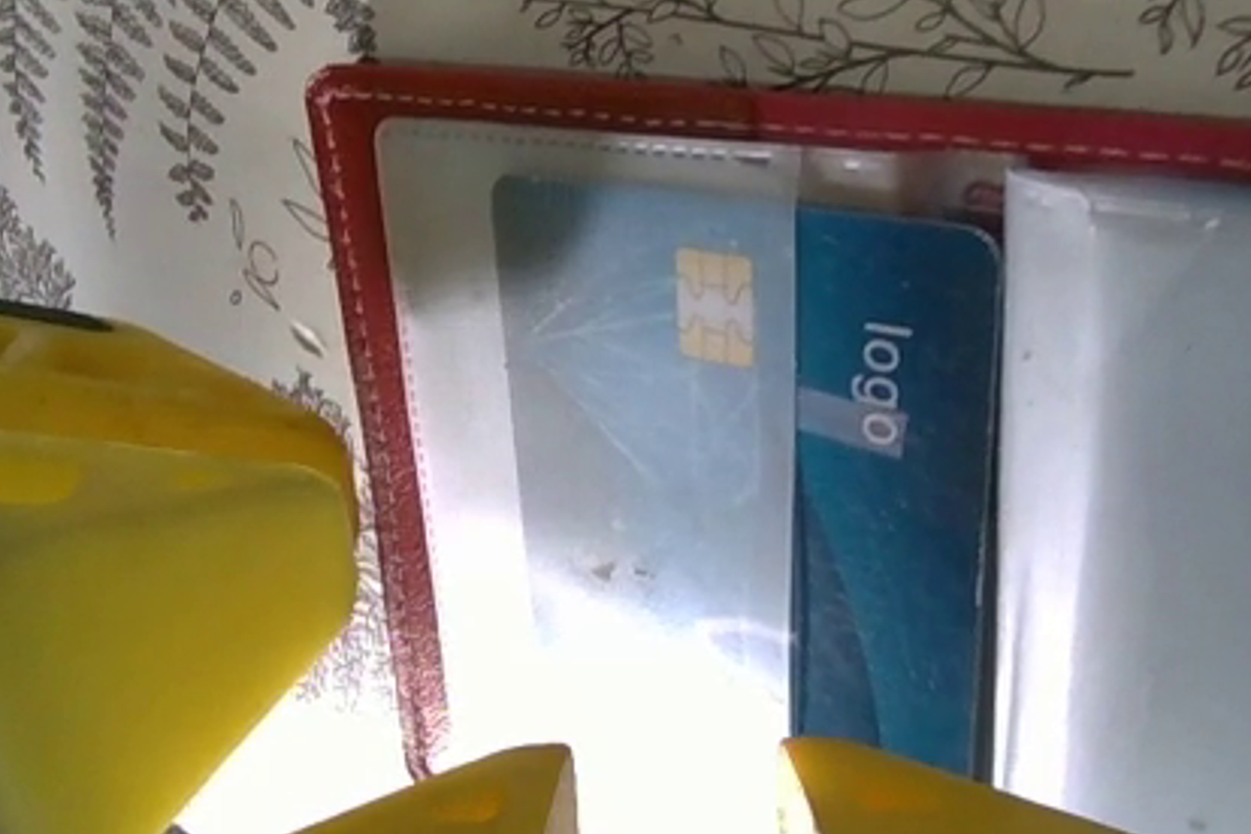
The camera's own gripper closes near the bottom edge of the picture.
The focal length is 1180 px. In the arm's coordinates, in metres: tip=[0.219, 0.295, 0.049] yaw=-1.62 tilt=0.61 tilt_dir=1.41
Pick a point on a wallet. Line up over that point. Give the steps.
Wallet: pixel (1128, 469)
Spot straight below the gripper: (860, 605)
Gap right in the image ≈ 0.024 m
Gap up in the image ≈ 0.023 m
Image right, in the arm's axes = (cos(yaw), sin(yaw)) = (cos(-1.62), sin(-1.62)) = (-0.049, -0.999)
Image up, in the arm's axes = (-sin(yaw), cos(yaw)) = (0.999, -0.049)
Move = gap right · image right + gap up · image up = 0.024 · (-0.049, -0.999) + 0.023 · (0.999, -0.049) = (0.022, -0.025) m
Goal = tip + move = (0.219, 0.295) + (0.022, -0.025) = (0.241, 0.270) m
Length of the move = √(0.022² + (-0.025)²) = 0.033 m
Lined up to begin with (within 0.02 m)? 0.033 ≥ 0.02, so no
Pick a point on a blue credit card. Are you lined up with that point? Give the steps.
Blue credit card: pixel (901, 312)
Spot straight below the gripper: (860, 605)
Gap right in the image ≈ 0.002 m
Gap up in the image ≈ 0.032 m
Image right, in the arm's axes = (cos(yaw), sin(yaw)) = (cos(-1.62), sin(-1.62)) = (-0.049, -0.999)
Image up, in the arm's axes = (-sin(yaw), cos(yaw)) = (0.999, -0.049)
Move = gap right · image right + gap up · image up = 0.002 · (-0.049, -0.999) + 0.032 · (0.999, -0.049) = (0.032, -0.004) m
Goal = tip + move = (0.219, 0.295) + (0.032, -0.004) = (0.251, 0.291) m
Length of the move = √(0.032² + (-0.004)²) = 0.032 m
Lined up (within 0.02 m)? 0.032 ≥ 0.02, so no
